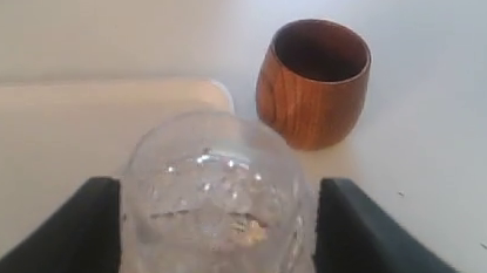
the brown wooden cup offset from gripper (L/R): right by 6.3 centimeters
remaining stroke from the fingertips to the brown wooden cup: 23.3 centimeters
